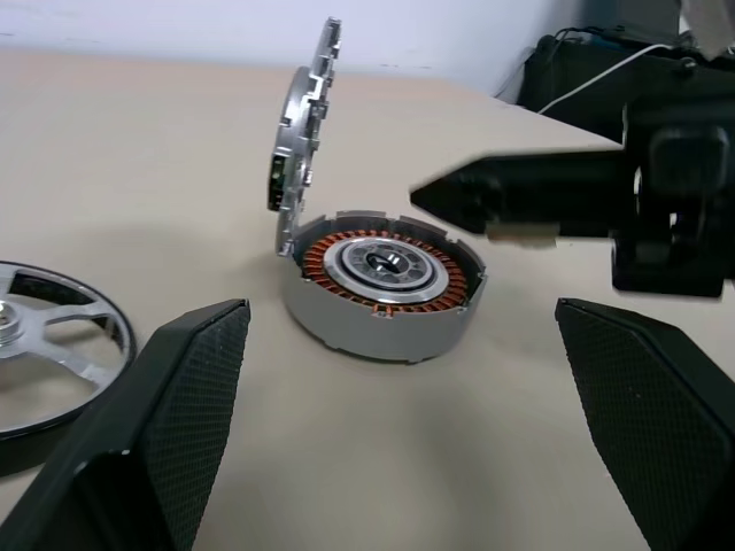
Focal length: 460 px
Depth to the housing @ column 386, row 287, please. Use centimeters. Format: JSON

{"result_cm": 19.3}

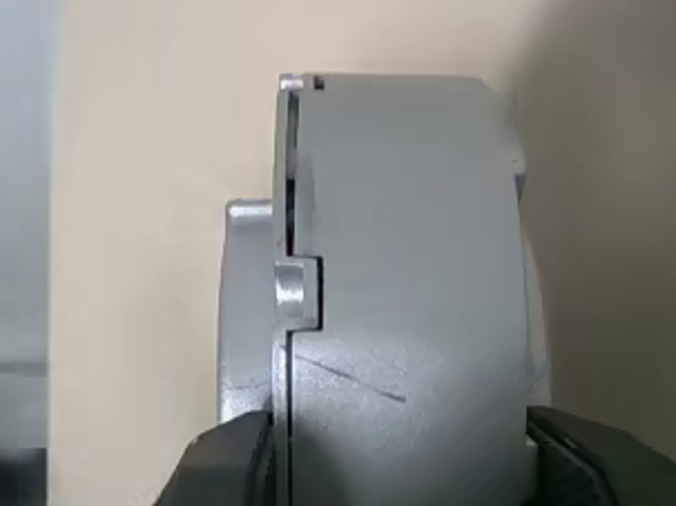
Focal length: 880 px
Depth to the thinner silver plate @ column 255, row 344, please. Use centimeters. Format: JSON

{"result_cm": 9.4}

